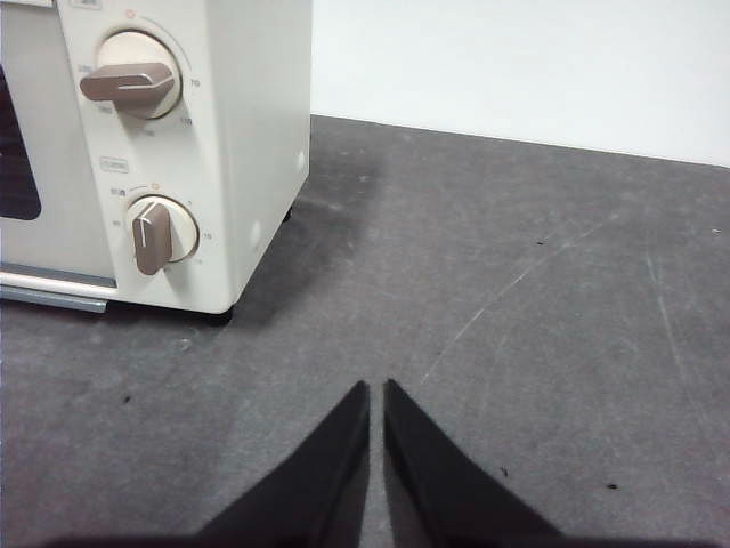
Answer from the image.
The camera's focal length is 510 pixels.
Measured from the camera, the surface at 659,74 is 0.62 metres away.
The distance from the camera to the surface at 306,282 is 0.37 metres.
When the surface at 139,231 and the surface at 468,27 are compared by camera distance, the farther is the surface at 468,27.
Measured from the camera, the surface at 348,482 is 0.08 metres away.
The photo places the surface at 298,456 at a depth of 0.09 metres.
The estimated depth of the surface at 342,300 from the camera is 0.36 metres.
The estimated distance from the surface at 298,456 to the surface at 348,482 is 0.01 metres.
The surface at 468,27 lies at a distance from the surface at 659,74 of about 0.24 metres.
